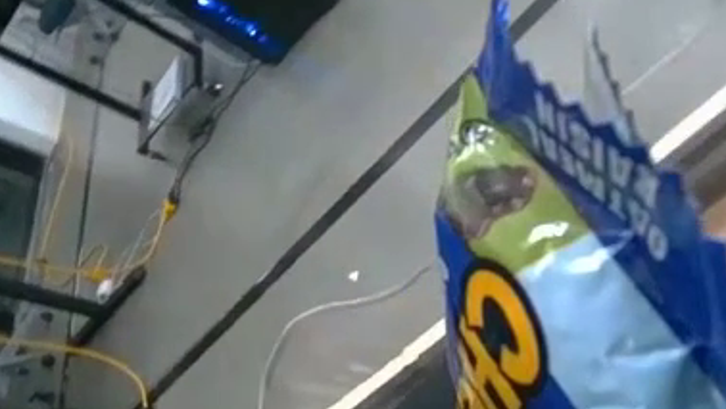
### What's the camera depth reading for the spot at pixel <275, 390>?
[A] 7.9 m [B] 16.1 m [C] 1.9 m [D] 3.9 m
[C]

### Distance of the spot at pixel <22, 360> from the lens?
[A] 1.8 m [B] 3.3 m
[B]

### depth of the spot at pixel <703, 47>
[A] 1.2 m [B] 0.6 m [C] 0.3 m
[A]

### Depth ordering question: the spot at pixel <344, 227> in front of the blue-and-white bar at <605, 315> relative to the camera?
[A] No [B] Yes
[A]

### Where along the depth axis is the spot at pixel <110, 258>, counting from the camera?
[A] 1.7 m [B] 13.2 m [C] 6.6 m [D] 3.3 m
[D]

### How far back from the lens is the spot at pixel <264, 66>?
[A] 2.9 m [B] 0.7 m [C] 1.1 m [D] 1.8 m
[A]

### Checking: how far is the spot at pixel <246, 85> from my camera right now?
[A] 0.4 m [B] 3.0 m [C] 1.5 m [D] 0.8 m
[B]

